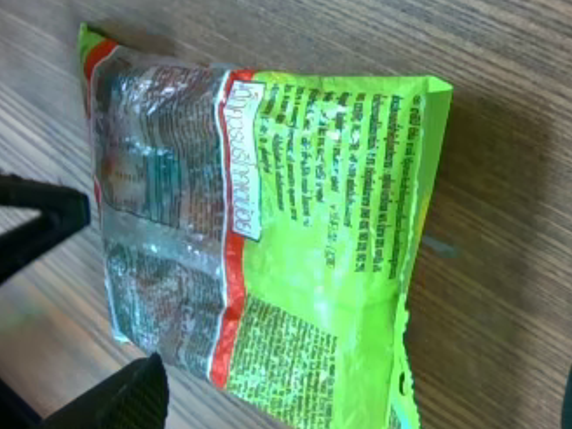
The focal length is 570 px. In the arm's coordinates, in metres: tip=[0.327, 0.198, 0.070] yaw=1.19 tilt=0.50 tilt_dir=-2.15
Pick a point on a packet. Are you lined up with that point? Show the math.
Packet: at (267, 166)
Where the gripper would land: (499, 219)
Offset right in the picture ≈ -0.060 m
Offset up in the picture ≈ 0.015 m
Picture right, in the arm's axes = (cos(yaw), sin(yaw)) = (cos(1.19), sin(1.19)) = (0.372, 0.928)
Picture up, in the arm's axes = (-sin(yaw), cos(yaw)) = (-0.928, 0.372)
Move = offset right × picture right + offset up × picture up = -0.060 × (0.372, 0.928) + 0.015 × (-0.928, 0.372) = (-0.036, -0.050) m
Goal = tip + move = (0.327, 0.198) + (-0.036, -0.050) = (0.291, 0.148) m
Distance to move = √((-0.036)² + (-0.050)²) = 0.062 m
Lined up (within 0.02 m)? 0.062 ≥ 0.02, so no
